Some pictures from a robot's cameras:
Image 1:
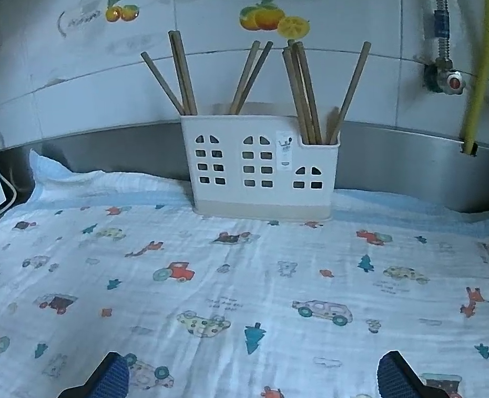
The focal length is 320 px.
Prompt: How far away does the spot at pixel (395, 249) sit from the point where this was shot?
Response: The spot at pixel (395, 249) sits about 14.1 inches away.

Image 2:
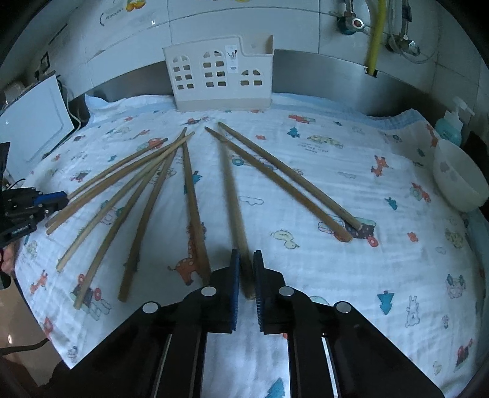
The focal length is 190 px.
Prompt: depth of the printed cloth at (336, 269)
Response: 4.7 inches from the camera.

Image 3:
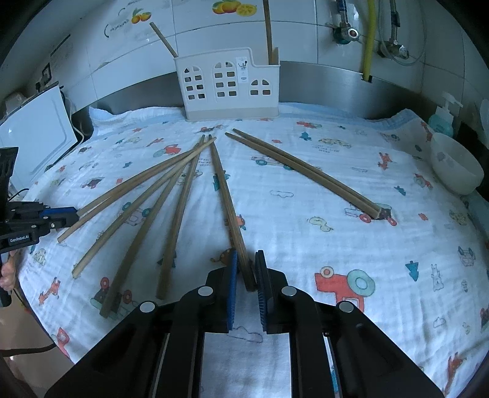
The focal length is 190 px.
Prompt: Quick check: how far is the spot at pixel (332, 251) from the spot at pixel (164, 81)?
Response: Just about 19.6 inches.

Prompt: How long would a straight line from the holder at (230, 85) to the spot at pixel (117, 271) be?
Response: 12.9 inches

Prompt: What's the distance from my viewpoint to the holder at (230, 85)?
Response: 11.2 inches from the camera.

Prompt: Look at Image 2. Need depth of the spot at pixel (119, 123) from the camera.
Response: The camera is 13.4 inches from the spot at pixel (119, 123).

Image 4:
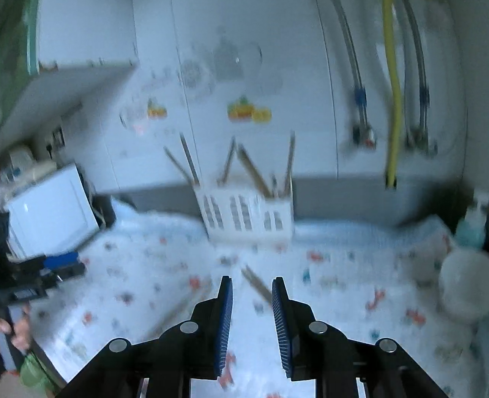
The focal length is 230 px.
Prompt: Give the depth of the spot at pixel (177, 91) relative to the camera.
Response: 20.3 inches or so.

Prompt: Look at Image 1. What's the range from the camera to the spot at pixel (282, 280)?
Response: The spot at pixel (282, 280) sits about 12.5 inches away.

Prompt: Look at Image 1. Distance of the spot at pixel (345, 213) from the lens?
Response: Roughly 17.3 inches from the viewpoint.

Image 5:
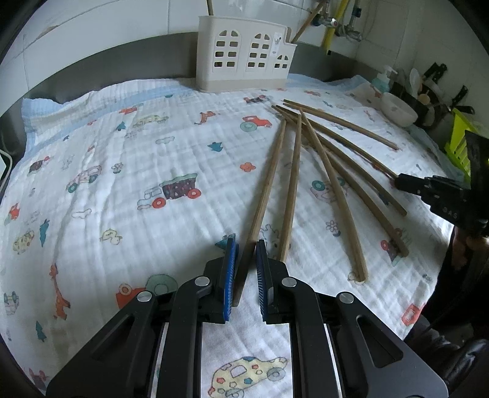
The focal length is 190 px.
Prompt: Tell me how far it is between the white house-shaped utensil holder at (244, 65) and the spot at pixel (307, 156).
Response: Looks like 8.3 inches.

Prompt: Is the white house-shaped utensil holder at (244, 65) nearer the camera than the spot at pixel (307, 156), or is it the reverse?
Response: The spot at pixel (307, 156), I think.

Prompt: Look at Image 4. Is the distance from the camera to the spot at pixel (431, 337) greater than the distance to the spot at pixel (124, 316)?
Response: no

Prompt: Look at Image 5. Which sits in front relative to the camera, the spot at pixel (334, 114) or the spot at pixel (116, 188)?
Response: The spot at pixel (116, 188), I think.

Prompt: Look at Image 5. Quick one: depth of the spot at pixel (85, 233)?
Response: 4.4 inches.

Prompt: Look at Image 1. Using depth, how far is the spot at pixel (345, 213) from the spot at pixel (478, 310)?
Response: Around 8.9 inches, point to point.

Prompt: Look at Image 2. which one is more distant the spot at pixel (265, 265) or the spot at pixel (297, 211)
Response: The more distant is the spot at pixel (297, 211).

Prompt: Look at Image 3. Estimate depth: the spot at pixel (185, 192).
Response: The camera is 7.1 inches from the spot at pixel (185, 192).

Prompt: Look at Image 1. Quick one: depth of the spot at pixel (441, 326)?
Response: The spot at pixel (441, 326) sits about 9.6 inches away.

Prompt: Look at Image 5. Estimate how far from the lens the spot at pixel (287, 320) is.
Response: Close to 2.5 inches.

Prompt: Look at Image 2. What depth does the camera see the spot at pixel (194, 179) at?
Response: It's roughly 7.3 inches from the lens.

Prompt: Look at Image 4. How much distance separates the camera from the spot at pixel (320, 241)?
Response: Somewhere near 18.3 inches.

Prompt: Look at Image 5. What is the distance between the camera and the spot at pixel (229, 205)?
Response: The spot at pixel (229, 205) sits about 5.9 inches away.

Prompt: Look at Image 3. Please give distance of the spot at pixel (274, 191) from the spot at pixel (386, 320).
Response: I get 5.9 inches.

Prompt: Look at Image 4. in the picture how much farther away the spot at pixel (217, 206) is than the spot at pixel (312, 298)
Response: Estimated 5.5 inches.

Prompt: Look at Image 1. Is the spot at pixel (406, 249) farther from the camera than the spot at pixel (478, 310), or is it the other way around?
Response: My answer is the spot at pixel (406, 249).

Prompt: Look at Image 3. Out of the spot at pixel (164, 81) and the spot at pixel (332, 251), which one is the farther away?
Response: Looks like the spot at pixel (164, 81).

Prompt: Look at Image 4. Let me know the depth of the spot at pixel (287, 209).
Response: Around 17.1 inches.

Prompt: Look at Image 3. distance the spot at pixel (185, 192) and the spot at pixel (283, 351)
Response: Best guess: 6.3 inches.

